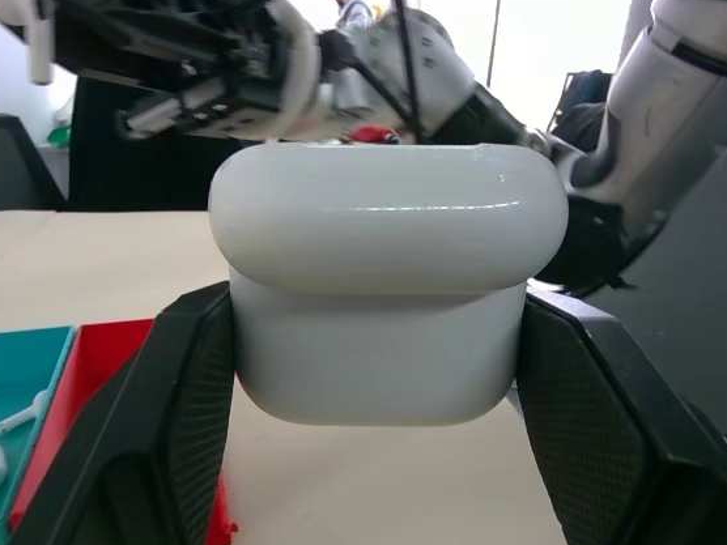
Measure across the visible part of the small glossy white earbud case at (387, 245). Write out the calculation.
Physical size ≈ 4.7 cm
Edges: (386, 425), (388, 147)
Size in pixels = √((388 - 386)² + (425 - 147)²) = 278 px
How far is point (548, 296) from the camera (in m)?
0.090
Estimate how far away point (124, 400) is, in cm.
6.4
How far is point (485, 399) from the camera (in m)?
0.088
